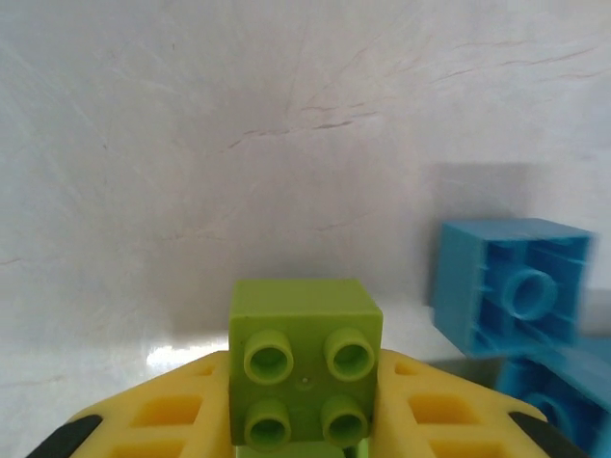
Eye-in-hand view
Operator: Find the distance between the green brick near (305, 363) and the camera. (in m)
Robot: ~0.076 metres
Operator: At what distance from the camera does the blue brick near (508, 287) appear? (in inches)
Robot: ~3.7 inches
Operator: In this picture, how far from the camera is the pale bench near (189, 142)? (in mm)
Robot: ~94 millimetres
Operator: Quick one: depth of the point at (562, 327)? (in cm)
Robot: ~9.8 centimetres
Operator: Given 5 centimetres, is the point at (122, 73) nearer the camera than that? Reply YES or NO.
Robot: NO
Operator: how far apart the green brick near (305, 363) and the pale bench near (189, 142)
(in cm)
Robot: ~6.0 centimetres
